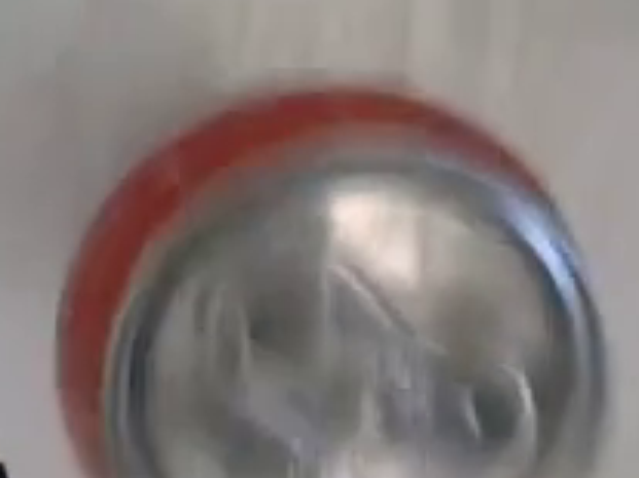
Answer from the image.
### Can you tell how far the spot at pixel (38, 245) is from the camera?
20.4 centimetres

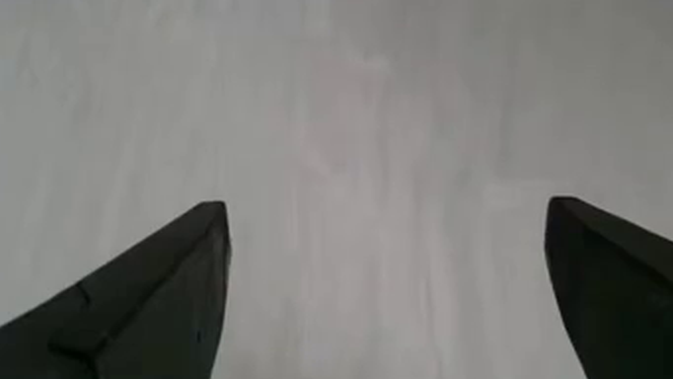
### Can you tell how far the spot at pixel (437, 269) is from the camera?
23.5 centimetres

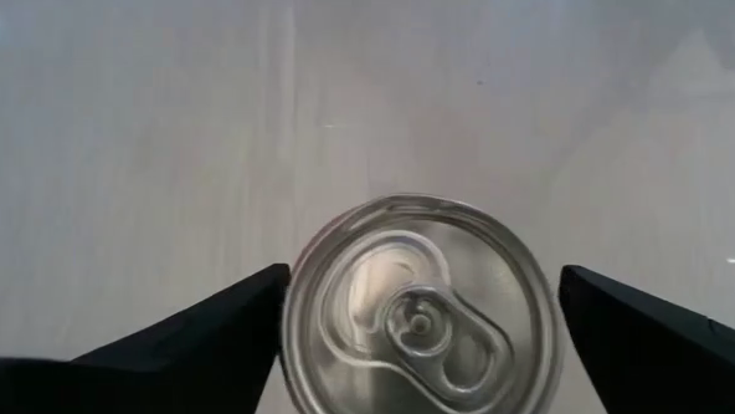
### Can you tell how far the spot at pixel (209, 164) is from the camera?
23.4 centimetres

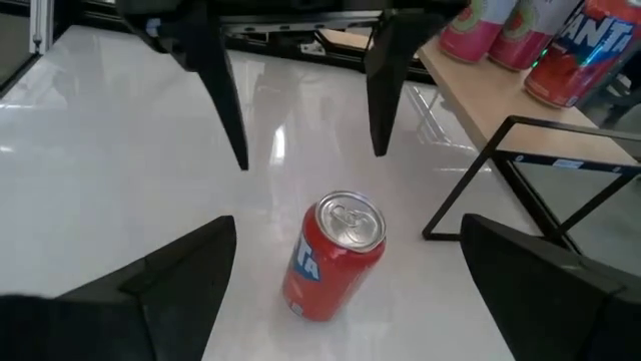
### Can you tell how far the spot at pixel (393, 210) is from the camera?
42.3 centimetres

